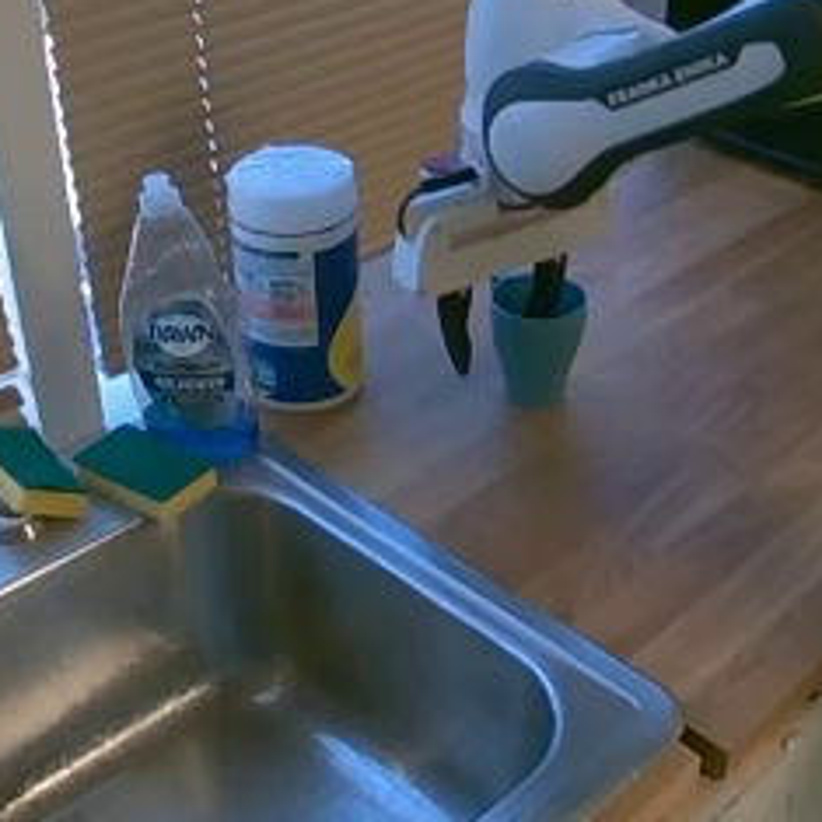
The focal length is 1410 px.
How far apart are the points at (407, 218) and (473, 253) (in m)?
0.068
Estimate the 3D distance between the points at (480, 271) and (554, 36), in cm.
20.3
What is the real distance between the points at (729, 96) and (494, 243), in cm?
30.0
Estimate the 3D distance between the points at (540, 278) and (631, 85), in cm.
33.3
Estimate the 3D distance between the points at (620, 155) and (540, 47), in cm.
14.5
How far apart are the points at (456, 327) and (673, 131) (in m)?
0.322
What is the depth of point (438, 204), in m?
1.059
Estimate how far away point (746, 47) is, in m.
0.822
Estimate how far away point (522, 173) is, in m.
0.922
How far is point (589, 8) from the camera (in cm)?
97.7
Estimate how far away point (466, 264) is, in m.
1.095
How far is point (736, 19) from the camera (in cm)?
82.4
